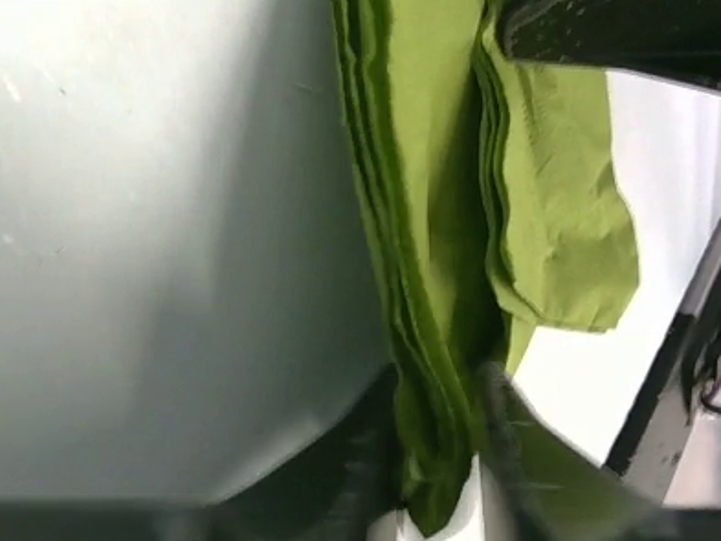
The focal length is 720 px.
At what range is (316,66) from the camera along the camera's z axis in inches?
4.84

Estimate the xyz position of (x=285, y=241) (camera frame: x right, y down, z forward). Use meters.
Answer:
(-0.013, -0.005, 0.125)

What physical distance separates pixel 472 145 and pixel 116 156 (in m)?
0.083

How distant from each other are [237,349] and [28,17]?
57mm

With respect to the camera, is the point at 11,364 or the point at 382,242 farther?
the point at 382,242

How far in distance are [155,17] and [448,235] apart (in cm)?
7.6

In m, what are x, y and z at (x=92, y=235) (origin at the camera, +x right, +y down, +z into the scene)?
(-0.034, -0.004, 0.097)

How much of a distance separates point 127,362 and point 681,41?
0.133m

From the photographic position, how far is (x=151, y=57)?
0.098 m

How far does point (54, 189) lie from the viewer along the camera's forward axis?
0.092 metres

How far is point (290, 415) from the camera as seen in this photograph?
136 millimetres

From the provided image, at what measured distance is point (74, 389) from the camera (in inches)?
3.87

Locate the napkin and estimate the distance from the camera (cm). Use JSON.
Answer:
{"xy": [422, 215], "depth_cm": 13.1}

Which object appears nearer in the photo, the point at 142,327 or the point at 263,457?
the point at 142,327

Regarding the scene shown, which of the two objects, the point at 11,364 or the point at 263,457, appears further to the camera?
the point at 263,457

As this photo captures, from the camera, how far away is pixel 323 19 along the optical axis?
0.123 m

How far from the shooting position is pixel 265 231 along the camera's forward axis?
0.121 metres

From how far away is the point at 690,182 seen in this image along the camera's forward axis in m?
0.380
